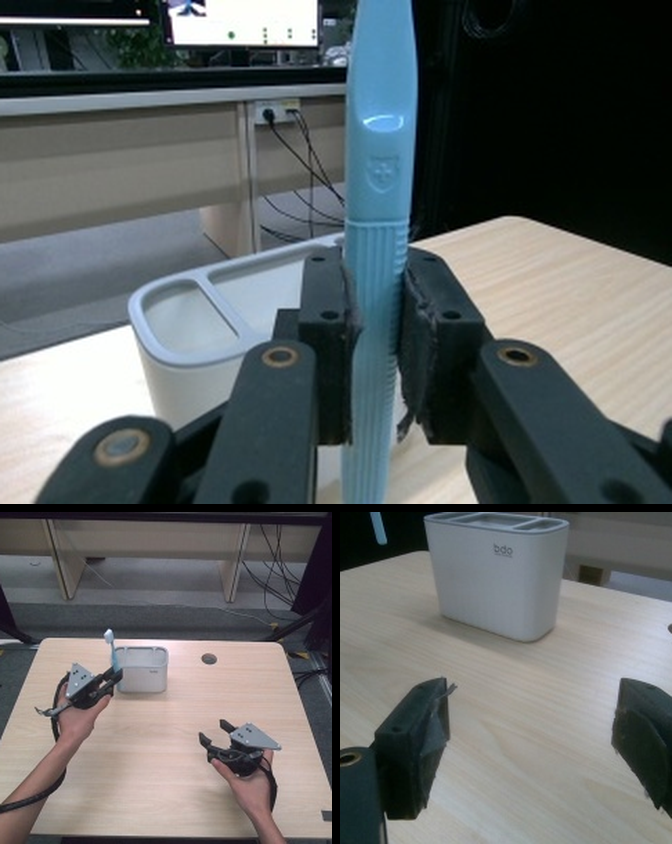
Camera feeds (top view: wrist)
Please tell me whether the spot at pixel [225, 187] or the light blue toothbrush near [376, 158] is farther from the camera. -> the spot at pixel [225, 187]
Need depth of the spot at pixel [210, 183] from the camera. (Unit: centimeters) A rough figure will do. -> 164 cm
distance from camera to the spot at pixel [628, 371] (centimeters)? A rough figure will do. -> 34 cm
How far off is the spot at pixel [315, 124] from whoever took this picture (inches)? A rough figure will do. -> 69 in
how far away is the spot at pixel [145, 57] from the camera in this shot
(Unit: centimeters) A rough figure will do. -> 294 cm
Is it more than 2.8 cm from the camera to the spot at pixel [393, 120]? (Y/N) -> Y
